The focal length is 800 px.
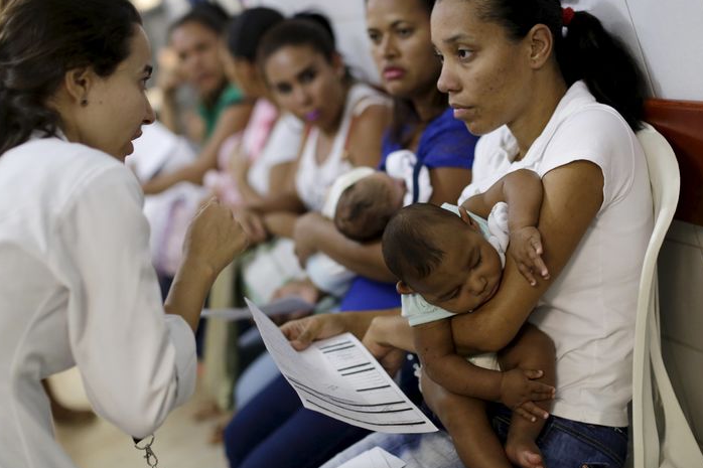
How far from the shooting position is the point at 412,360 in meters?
1.88

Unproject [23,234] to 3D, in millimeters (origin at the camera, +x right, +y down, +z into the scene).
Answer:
(-489, 0, 1199)

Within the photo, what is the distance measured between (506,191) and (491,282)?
172 mm

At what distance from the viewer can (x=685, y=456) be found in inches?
62.1

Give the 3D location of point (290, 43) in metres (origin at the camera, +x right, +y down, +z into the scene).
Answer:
(-0.21, -0.66, 2.78)

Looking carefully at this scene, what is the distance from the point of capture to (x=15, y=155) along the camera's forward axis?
130 centimetres

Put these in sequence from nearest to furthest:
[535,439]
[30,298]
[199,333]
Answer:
[30,298], [535,439], [199,333]

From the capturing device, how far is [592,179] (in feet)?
4.58

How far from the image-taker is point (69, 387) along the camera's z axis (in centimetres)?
433

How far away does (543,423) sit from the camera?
4.89 feet

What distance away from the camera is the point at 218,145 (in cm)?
392

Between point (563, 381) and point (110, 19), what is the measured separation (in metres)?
1.07

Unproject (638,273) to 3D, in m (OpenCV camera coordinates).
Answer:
(0.54, 0.07, 1.50)

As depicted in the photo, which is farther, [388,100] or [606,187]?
[388,100]

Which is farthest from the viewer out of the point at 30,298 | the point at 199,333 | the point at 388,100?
the point at 199,333

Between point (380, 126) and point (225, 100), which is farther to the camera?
point (225, 100)

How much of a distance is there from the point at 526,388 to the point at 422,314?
9.2 inches

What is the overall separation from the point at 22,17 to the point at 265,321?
73 cm

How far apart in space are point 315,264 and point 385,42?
0.72 metres

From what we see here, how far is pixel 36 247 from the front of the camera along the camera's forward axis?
119cm

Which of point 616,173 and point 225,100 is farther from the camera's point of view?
point 225,100

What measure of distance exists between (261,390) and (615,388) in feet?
3.97

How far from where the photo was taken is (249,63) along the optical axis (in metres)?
3.56
